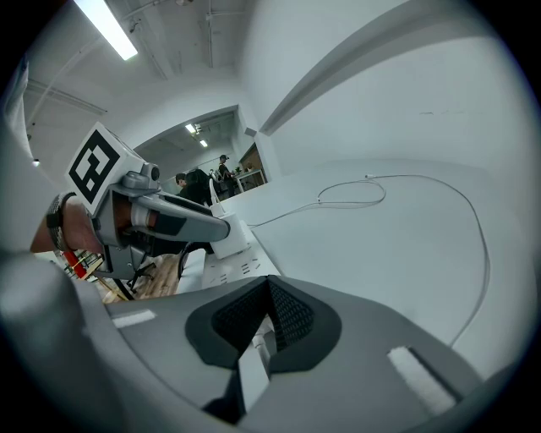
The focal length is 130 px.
Q1. What's the z-distance of the spot at pixel (x=301, y=109) from the camera?
A1. Looks like 115.1 centimeters.

Q2. Identify the one closer to the camera: the spot at pixel (x=320, y=178) or the spot at pixel (x=282, y=161).
A2. The spot at pixel (x=320, y=178) is nearer the lens.

Q3. Distance of the spot at pixel (x=346, y=285) from the lens?
A3. About 11.1 centimeters from the camera.

Q4. how much farther is the spot at pixel (x=279, y=117) compared to the spot at pixel (x=232, y=205)
A4. Something like 107.1 centimeters.

